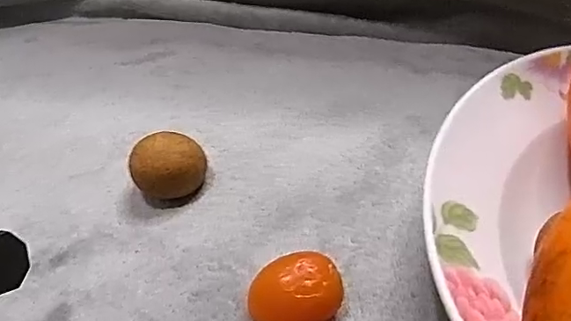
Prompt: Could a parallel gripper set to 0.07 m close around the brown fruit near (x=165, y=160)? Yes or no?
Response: yes

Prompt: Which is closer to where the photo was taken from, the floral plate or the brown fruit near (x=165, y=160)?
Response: the floral plate

